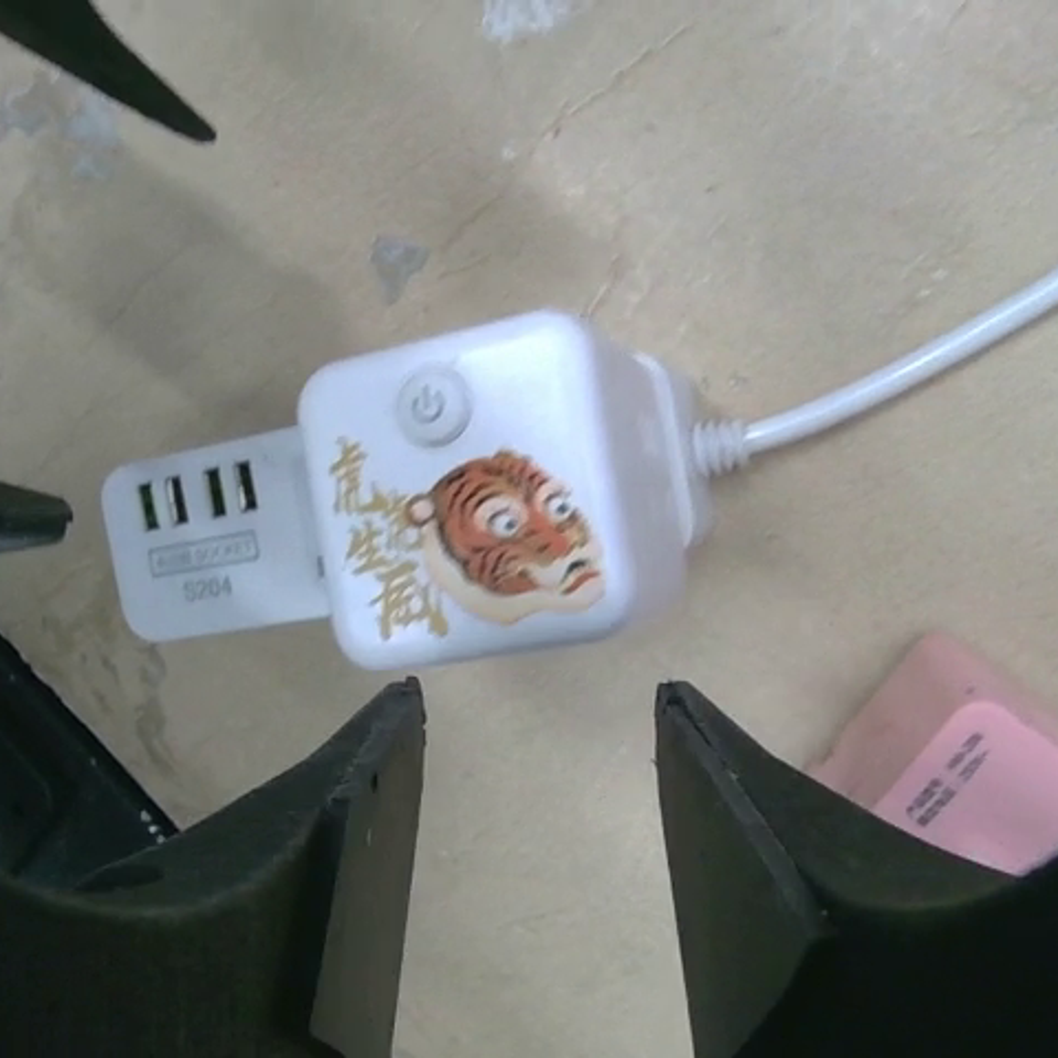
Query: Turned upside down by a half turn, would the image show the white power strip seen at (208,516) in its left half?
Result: No.
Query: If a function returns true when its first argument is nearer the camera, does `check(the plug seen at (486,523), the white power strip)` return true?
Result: Yes.
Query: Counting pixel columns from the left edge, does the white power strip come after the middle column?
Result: No.
